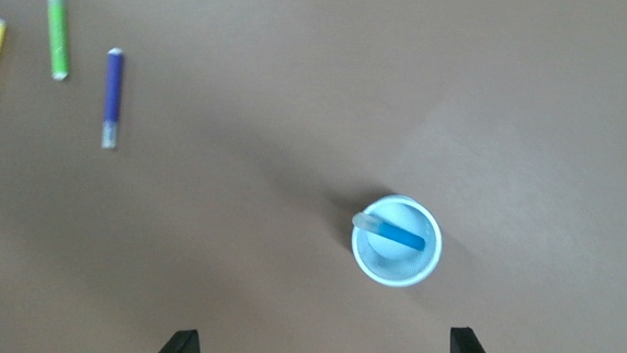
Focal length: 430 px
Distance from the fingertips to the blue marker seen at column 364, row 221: two hundred sixty millimetres.
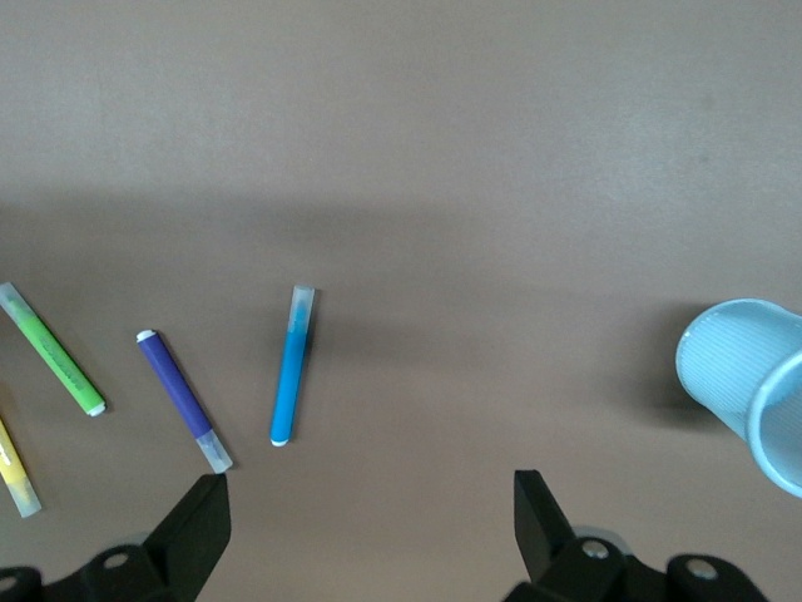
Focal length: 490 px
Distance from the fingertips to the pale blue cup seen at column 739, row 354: two hundred twenty-two millimetres.
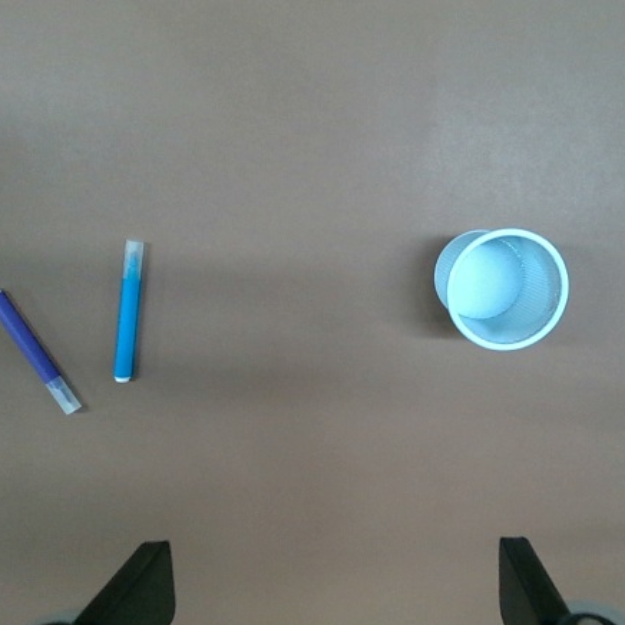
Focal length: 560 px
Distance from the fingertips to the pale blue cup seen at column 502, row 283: three hundred seventy-one millimetres.
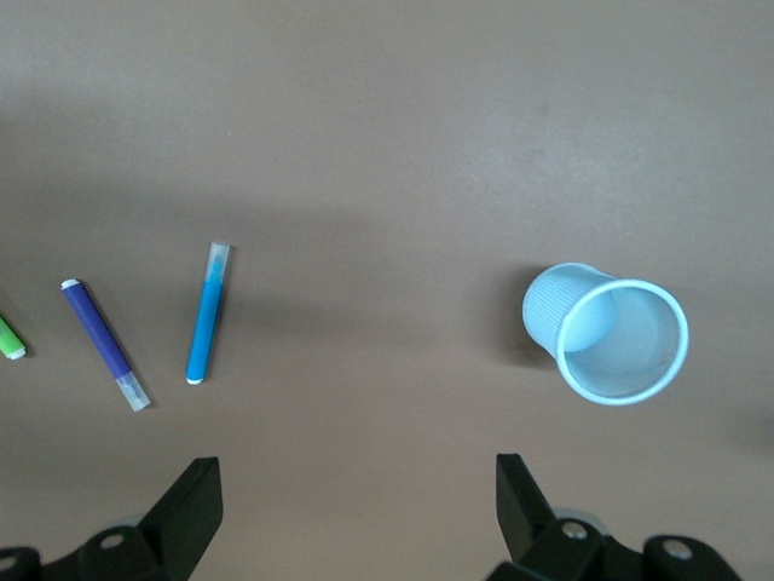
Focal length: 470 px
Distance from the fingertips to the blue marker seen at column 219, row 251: two hundred ninety-five millimetres.
